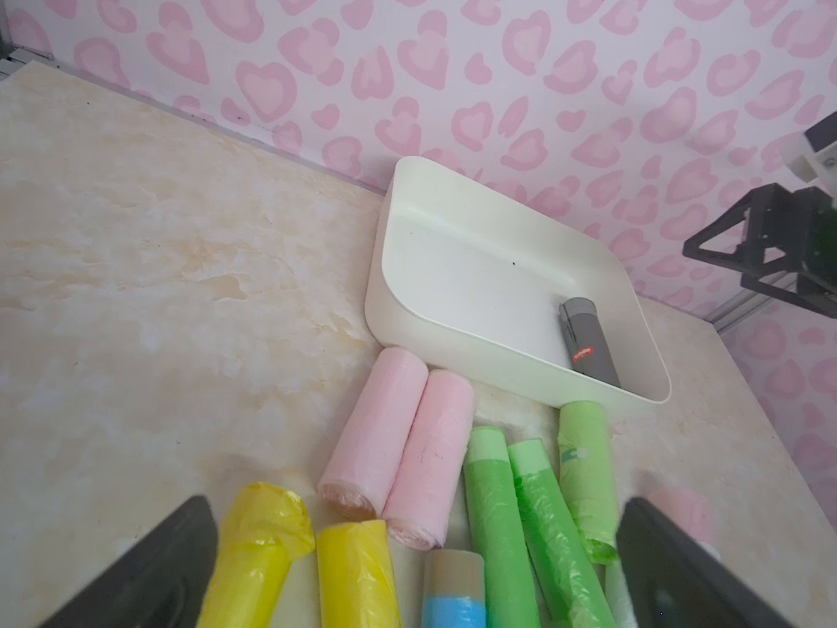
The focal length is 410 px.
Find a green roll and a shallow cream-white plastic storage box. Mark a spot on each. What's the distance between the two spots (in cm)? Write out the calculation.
Green roll: at (496, 530), depth ≈ 31.8 cm
Shallow cream-white plastic storage box: at (475, 265), depth ≈ 56.7 cm
Offset across the image ≈ 20.2 cm
Depth offset = 56.7 - 31.8 = 24.9 cm
Straight-line distance = √(offset across the image² + depth offset²) = √(20.2² + 24.9²) = 32.1 cm
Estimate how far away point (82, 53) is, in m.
0.486
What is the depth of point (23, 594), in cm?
22.2
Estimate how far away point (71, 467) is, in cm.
26.2
